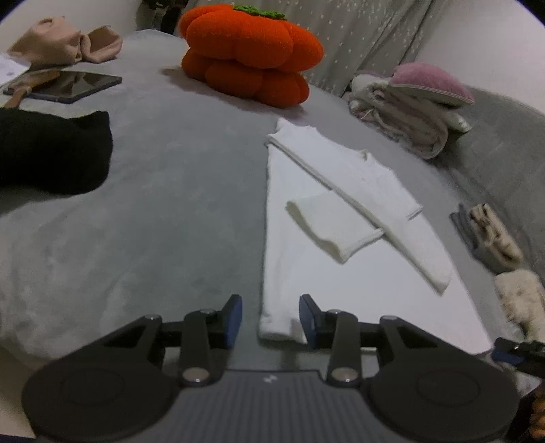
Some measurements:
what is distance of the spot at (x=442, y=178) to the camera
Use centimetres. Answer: Roughly 95.6 cm
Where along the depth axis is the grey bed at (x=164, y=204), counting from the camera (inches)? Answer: Roughly 8.1 in
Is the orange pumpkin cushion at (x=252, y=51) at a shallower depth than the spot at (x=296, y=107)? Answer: Yes
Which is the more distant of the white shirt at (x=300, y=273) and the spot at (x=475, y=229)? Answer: The spot at (x=475, y=229)
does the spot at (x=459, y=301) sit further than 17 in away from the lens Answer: No
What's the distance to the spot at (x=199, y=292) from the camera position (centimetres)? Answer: Roughly 16.5 cm
